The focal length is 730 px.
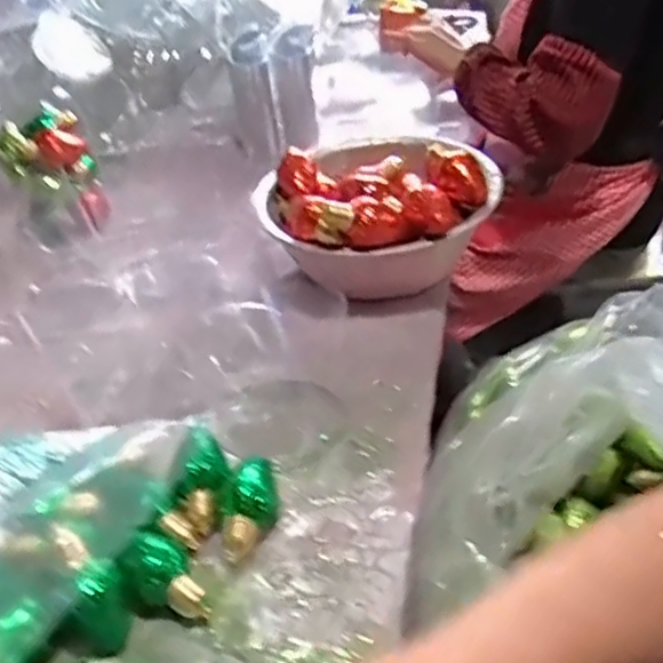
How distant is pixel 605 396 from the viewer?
78.3 cm

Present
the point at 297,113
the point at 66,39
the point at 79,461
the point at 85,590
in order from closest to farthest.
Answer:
the point at 85,590 < the point at 79,461 < the point at 297,113 < the point at 66,39

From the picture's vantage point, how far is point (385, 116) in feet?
4.230

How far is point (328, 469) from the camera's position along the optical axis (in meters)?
0.657

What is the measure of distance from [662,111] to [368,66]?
660 millimetres

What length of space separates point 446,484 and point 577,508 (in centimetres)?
18.4

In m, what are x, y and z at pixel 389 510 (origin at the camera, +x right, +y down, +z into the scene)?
(0.050, 0.155, 0.623)

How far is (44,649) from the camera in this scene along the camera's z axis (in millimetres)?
538

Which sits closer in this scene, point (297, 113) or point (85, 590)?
point (85, 590)

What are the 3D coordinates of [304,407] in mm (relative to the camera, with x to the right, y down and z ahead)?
(-27, 77, 732)

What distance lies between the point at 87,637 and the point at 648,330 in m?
0.716

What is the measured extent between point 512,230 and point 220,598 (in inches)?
27.88

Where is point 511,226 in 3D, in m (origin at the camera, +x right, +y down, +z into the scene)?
(0.261, -0.151, 1.067)

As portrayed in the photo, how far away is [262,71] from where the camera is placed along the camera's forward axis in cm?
114.7

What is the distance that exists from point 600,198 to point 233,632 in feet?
2.573

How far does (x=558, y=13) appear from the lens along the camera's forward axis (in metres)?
0.950

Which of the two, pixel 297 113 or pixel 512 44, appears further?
pixel 297 113

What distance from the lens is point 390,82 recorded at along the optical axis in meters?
1.390

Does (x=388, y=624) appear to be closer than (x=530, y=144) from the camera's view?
Yes

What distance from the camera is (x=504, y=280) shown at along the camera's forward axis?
1104 millimetres

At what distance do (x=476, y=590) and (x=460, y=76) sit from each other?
0.684 m

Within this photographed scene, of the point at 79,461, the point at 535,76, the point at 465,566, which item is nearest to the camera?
the point at 79,461

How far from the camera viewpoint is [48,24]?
50.52 inches
